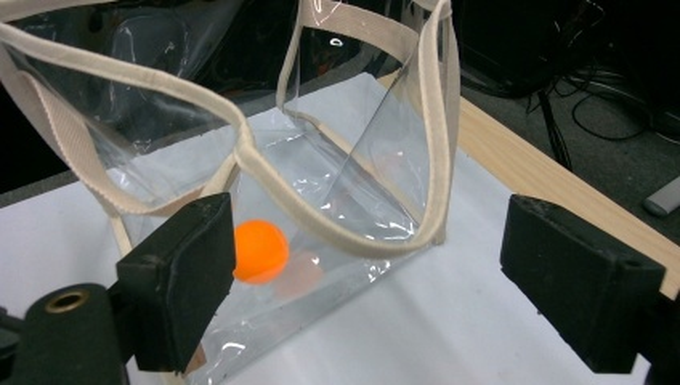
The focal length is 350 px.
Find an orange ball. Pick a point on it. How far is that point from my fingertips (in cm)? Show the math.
Where the fingertips would meet: pixel (367, 212), depth ≈ 11.2 cm
Orange ball: pixel (260, 241), depth ≈ 20.9 cm
Ahead = object depth − fingertip depth = 20.9 − 11.2 = 9.7 cm
Right of the fingertips ≈ -5.6 cm
Down from the fingertips ≈ 2.3 cm
Total distance = √(ahead² + right² + down²) = √(9.7² + (-5.6)² + 2.3²) = 11.4 cm
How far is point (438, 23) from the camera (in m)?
0.17
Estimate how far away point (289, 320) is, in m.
0.28
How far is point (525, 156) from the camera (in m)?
0.42
